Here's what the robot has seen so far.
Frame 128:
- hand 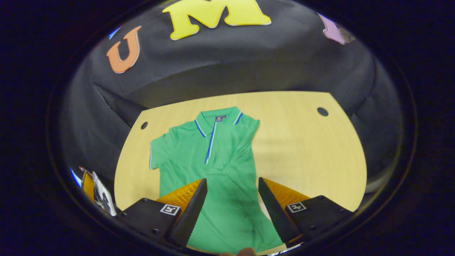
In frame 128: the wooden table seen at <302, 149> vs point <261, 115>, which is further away Point <261, 115> is the farther one.
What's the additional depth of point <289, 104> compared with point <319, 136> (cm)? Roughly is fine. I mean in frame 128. Around 11 centimeters deeper.
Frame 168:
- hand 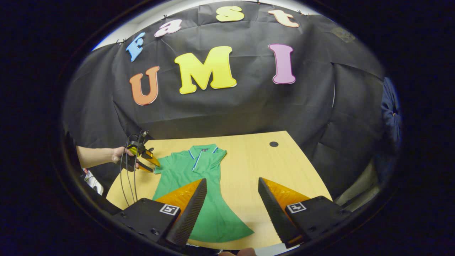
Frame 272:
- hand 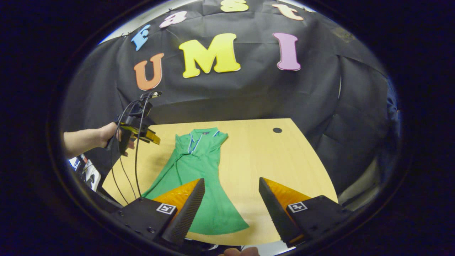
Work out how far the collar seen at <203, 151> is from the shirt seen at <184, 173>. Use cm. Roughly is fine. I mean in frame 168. Around 20 centimeters.
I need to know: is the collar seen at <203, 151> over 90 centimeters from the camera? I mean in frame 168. no
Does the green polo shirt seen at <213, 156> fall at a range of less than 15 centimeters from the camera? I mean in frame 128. no
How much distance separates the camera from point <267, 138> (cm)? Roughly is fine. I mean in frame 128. 32 centimeters, roughly.
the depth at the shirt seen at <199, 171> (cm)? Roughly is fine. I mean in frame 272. About 41 centimeters from the camera.
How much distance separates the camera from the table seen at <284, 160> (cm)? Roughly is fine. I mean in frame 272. Estimated at 41 centimeters.
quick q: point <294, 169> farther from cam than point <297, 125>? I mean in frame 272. no
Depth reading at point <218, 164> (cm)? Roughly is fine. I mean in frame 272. The camera is 43 centimeters from point <218, 164>.
